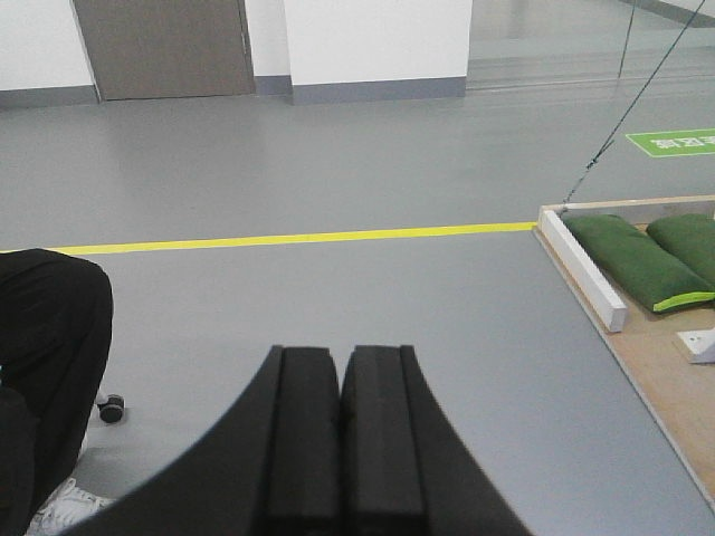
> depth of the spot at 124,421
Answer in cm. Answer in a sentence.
The camera sees the spot at 124,421 at a depth of 127.4 centimetres.
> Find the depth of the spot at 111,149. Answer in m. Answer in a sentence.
The estimated depth of the spot at 111,149 from the camera is 2.729 metres.
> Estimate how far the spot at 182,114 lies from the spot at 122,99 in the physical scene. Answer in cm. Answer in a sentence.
The spot at 122,99 and the spot at 182,114 are 52.7 centimetres apart.
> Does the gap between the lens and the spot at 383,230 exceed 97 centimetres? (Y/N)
Y
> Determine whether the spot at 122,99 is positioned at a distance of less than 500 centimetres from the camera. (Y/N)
Y
